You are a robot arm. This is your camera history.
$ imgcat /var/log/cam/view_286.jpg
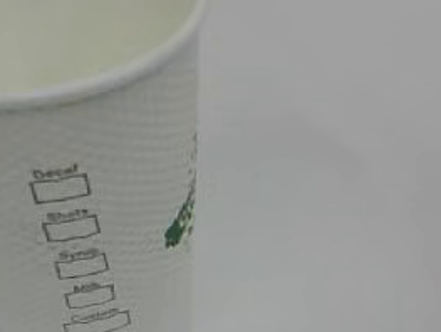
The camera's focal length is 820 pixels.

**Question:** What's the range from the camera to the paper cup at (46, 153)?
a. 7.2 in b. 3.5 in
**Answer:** a. 7.2 in

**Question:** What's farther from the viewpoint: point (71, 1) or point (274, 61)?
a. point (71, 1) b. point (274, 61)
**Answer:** b. point (274, 61)

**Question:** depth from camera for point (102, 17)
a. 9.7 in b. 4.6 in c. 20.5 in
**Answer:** a. 9.7 in

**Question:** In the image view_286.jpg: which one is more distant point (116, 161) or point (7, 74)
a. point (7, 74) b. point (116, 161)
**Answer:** a. point (7, 74)

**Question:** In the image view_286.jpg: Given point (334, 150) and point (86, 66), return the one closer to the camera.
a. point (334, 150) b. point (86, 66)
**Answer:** b. point (86, 66)

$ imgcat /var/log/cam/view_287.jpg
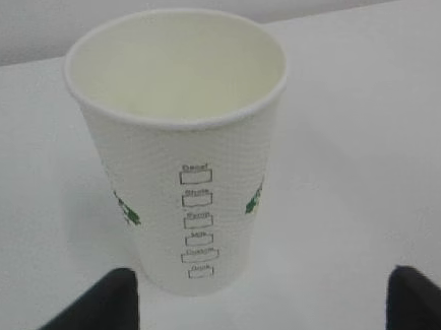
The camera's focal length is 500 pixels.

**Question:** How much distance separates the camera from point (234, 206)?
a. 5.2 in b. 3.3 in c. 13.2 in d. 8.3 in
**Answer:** d. 8.3 in

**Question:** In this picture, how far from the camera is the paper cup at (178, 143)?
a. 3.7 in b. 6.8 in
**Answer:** b. 6.8 in

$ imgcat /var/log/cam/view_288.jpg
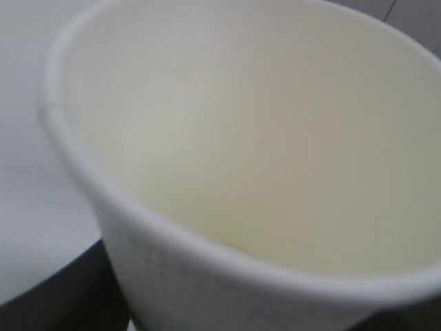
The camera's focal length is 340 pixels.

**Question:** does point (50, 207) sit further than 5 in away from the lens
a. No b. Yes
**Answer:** b. Yes

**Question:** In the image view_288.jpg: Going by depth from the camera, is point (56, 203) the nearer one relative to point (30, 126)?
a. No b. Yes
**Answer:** b. Yes

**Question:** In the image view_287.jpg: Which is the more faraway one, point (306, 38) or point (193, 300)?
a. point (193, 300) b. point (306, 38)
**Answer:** b. point (306, 38)

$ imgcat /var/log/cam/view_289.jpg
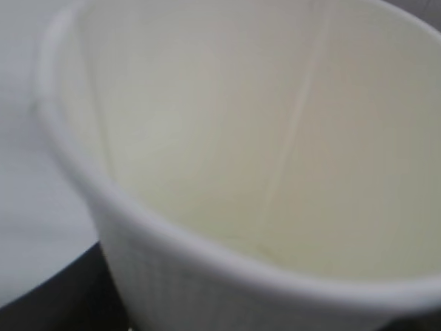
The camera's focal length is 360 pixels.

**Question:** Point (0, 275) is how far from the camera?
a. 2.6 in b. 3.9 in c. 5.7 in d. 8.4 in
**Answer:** d. 8.4 in

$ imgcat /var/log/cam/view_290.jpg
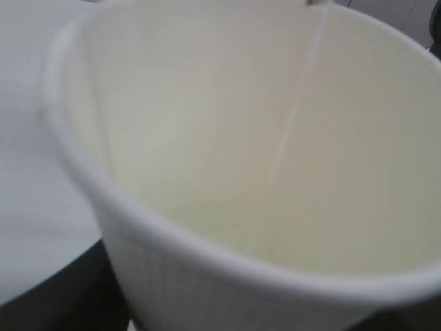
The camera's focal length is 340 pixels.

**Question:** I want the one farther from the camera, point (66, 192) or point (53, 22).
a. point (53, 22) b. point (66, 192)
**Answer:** a. point (53, 22)

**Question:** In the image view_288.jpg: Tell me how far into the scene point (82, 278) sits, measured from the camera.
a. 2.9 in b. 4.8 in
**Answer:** a. 2.9 in

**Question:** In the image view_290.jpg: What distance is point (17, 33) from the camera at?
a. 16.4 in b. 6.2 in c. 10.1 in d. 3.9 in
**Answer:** a. 16.4 in

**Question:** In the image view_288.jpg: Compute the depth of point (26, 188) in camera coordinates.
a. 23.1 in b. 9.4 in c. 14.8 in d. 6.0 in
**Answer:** b. 9.4 in

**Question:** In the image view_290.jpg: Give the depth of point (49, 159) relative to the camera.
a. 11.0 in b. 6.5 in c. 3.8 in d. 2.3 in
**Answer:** a. 11.0 in

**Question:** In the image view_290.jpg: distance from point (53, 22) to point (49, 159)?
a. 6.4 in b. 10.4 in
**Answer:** b. 10.4 in

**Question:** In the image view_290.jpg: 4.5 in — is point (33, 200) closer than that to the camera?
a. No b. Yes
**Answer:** a. No

